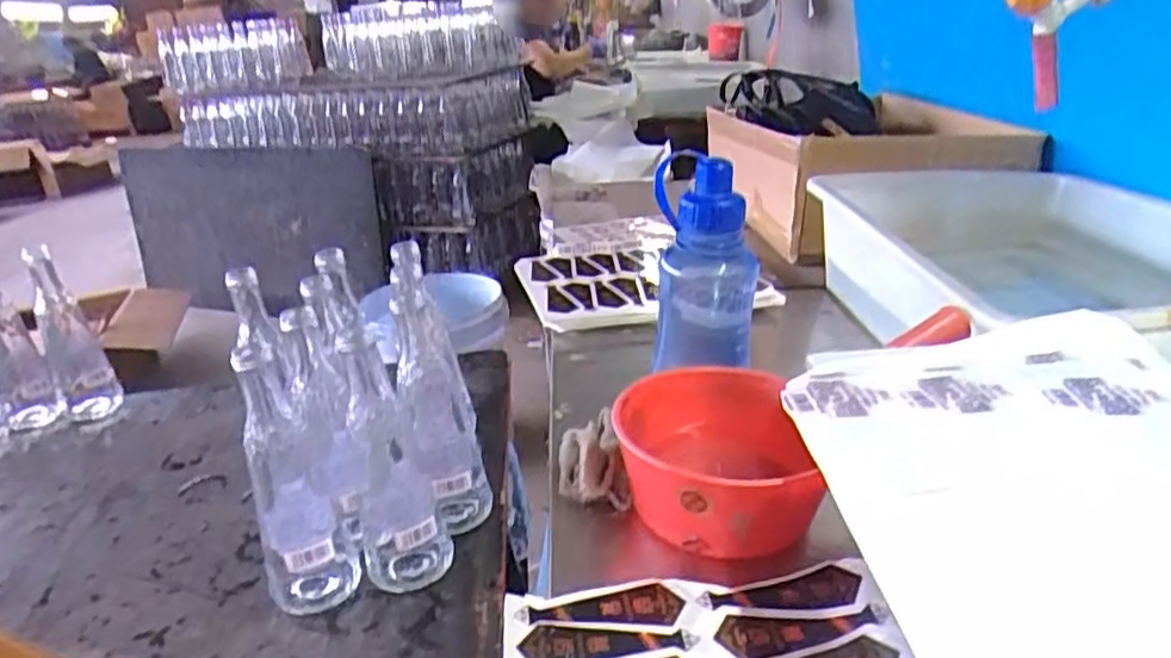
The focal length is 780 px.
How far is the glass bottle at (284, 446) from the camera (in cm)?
58.1
